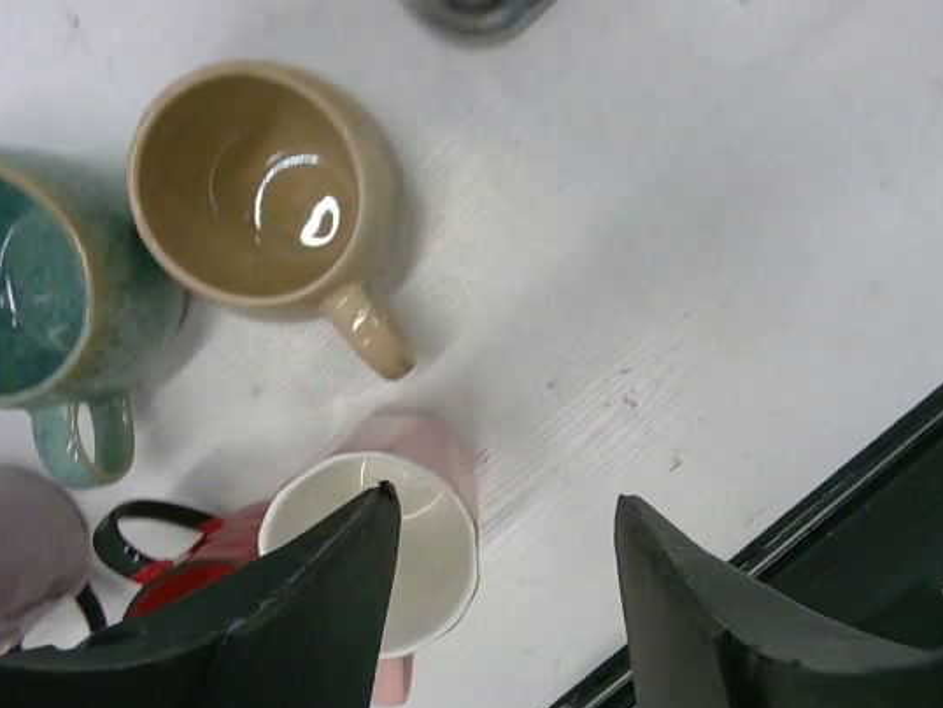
Q1. Suppose the picture is drawn on a screen starting at its top row. Which shows up first, the white mug located at (411, 451) or the tan mug located at (262, 174)?
A1. the tan mug

Q2. Suppose someone at the camera is told the green mug located at (35, 325) is rightward of the tan mug located at (262, 174). Were they told the truth?
A2. no

Q3. In a Cartesian frame with y pointing up over the image, would subtracting the y of the white mug located at (411, 451) from the y of the green mug located at (35, 325) give a positive or negative number?
A3. positive

Q4. Cropping in from just one edge, from which edge, top or bottom, would the green mug located at (35, 325) survive longer than the tan mug located at (262, 174)?
A4. top

Q5. If the image were flipped horizontally, which would be further left, the green mug located at (35, 325) or the white mug located at (411, 451)?
A5. the white mug

Q6. If this photo were rotated a full 360 degrees, would the white mug located at (411, 451) end up to the left or right of the tan mug located at (262, 174)?
A6. right

